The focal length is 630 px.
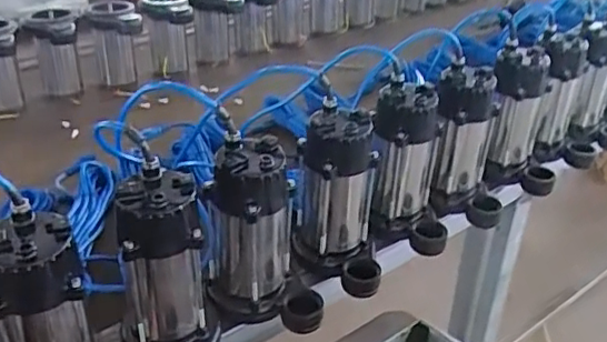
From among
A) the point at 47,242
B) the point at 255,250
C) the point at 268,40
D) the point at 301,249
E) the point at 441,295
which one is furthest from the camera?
the point at 268,40

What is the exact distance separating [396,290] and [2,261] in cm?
96.9

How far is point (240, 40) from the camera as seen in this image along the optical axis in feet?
5.83

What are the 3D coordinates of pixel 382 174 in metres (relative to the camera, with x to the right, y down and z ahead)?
(0.124, 0.006, 0.975)

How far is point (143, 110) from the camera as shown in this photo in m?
1.52

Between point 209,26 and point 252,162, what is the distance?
1.02 metres

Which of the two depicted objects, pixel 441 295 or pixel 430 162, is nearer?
pixel 430 162

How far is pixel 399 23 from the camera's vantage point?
2.11 meters

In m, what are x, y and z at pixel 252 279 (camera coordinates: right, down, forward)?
(-0.067, 0.144, 0.833)

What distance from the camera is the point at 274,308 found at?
850 mm

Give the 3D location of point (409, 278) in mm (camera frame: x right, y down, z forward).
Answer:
(237, 240, 1403)

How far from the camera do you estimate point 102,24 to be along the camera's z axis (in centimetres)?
156.9

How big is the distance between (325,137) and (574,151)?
2.076 feet

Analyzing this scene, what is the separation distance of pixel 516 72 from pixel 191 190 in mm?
647

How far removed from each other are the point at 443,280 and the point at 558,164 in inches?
14.11

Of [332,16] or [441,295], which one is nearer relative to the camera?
[441,295]

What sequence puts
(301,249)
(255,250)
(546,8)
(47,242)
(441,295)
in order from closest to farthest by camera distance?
1. (47,242)
2. (255,250)
3. (301,249)
4. (546,8)
5. (441,295)

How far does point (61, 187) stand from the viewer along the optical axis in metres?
1.13

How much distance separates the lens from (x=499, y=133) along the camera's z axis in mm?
1136

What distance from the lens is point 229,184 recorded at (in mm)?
759

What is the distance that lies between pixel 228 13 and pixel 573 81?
2.845ft

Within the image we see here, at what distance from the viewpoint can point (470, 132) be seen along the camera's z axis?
3.365 feet

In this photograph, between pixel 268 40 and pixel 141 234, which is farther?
pixel 268 40
